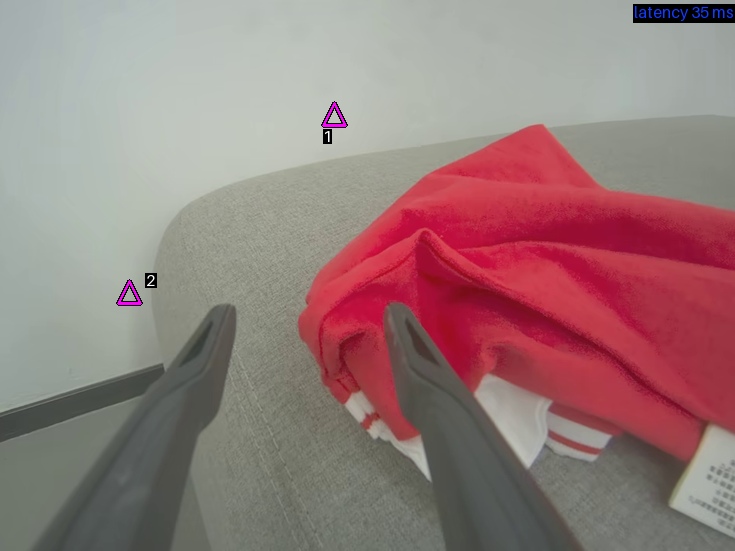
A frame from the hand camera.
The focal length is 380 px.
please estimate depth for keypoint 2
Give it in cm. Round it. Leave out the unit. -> 42
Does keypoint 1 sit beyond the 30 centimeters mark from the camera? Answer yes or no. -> yes
